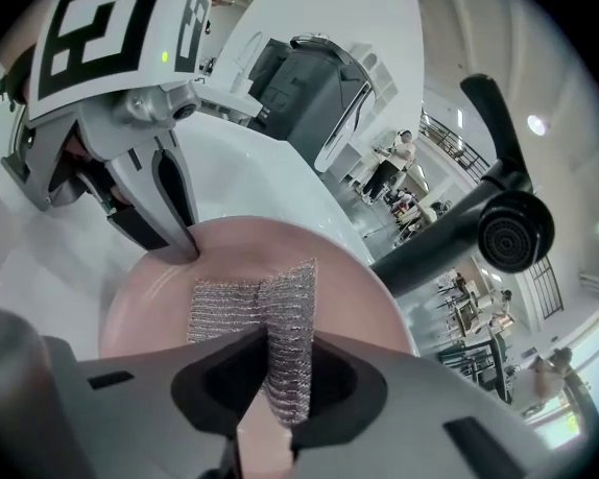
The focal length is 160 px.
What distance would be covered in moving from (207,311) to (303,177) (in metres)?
0.24

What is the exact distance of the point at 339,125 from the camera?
99.2cm

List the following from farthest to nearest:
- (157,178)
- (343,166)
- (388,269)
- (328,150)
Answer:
(343,166) → (328,150) → (388,269) → (157,178)

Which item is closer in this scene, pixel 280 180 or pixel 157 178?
pixel 157 178

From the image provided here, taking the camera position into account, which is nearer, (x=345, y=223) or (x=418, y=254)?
(x=418, y=254)

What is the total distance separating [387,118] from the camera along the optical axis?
231.9 centimetres

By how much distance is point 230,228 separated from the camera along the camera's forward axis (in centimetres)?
12.0

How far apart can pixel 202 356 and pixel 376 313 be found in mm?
111

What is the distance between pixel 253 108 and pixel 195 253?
0.65 metres

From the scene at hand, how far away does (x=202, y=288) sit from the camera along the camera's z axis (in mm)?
126

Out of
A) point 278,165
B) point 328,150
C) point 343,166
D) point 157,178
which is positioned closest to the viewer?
point 157,178

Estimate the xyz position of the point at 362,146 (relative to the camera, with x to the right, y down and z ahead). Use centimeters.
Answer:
(98.0, -142.2, 218.6)

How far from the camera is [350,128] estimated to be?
108.8 cm

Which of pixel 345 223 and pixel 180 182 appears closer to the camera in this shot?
pixel 180 182

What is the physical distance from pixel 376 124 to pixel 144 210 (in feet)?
11.11

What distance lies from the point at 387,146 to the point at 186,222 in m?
4.00

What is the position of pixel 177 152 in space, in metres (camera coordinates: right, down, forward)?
(-0.099, -0.075, 0.101)

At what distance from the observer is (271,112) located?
89.6cm

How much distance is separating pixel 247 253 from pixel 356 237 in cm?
15.8

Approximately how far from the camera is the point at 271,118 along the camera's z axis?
91.0 centimetres

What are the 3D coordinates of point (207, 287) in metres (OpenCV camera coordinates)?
(-0.085, 0.044, 0.127)

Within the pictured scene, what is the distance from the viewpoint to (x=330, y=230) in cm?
20.7

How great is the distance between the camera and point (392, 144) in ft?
9.63
